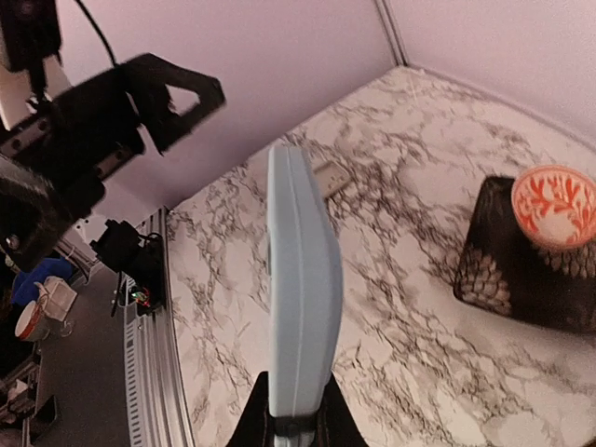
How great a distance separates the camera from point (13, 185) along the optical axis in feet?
0.35

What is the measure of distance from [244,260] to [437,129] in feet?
1.33

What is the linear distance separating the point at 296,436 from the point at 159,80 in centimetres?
18.9

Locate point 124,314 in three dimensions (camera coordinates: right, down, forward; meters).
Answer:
(-0.337, 0.189, 0.575)

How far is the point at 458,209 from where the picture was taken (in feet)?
1.29

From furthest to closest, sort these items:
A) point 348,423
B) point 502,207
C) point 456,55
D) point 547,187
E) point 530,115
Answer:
point 456,55 > point 530,115 > point 502,207 > point 547,187 > point 348,423

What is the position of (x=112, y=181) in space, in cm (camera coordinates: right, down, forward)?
(-43.5, -9.8, 69.9)

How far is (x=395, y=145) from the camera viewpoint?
53.6 cm

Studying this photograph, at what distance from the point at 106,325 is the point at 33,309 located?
0.30 meters

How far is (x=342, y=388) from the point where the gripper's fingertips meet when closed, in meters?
0.26

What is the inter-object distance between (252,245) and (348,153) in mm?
244

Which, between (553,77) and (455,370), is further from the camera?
(553,77)

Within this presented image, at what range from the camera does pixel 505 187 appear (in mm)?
356

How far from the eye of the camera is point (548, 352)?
231mm

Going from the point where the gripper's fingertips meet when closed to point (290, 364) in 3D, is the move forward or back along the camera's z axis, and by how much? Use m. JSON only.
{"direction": "back", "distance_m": 0.042}

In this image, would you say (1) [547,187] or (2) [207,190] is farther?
(2) [207,190]

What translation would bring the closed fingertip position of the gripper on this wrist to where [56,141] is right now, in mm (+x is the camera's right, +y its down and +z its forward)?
(-136, -98, 53)

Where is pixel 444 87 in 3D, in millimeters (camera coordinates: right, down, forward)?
(327, -284, 585)

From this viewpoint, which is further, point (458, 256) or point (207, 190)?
point (207, 190)

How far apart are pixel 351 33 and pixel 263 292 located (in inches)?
25.45

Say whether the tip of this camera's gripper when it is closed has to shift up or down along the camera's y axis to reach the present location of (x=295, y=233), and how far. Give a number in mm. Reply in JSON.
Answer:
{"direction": "up", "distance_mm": 50}

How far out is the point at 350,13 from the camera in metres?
0.67

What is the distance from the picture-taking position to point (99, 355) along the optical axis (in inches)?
20.91

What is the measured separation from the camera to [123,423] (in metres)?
0.40

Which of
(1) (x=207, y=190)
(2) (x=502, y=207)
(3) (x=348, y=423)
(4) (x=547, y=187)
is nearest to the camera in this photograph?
(3) (x=348, y=423)

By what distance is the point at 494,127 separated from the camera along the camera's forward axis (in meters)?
0.45

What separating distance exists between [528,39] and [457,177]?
0.27 meters
